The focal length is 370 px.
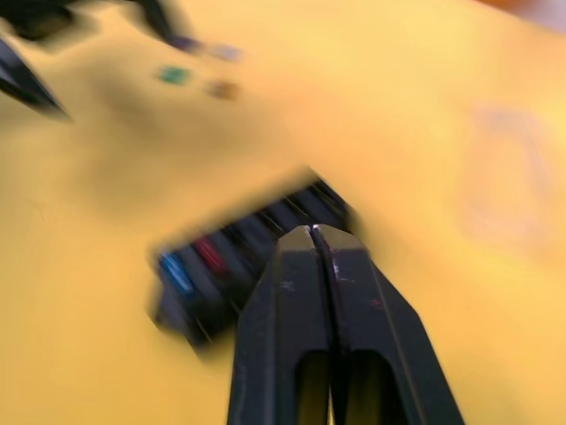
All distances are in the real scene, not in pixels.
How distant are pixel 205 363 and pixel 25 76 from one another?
15.8 centimetres

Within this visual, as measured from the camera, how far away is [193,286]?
5.95 inches

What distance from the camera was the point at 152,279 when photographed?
179 mm

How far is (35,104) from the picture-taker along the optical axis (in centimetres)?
17.6

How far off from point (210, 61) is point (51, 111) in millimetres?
152

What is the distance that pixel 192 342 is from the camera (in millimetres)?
151

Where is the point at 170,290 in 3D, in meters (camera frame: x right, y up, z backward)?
(-0.047, -0.032, -0.153)

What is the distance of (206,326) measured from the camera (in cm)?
15.1

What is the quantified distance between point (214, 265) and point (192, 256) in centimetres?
1.1

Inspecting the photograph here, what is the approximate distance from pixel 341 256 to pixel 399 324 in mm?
17

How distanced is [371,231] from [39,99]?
0.581 feet

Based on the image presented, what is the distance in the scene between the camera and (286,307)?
2.48 inches

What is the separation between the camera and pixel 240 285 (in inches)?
5.99

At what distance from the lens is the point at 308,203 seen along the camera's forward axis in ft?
0.592

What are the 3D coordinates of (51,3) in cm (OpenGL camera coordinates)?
(-13.2, 11.9, -20.5)

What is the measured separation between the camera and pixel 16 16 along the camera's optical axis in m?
0.201

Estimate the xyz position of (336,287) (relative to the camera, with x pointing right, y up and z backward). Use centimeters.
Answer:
(1.0, -1.4, -6.7)
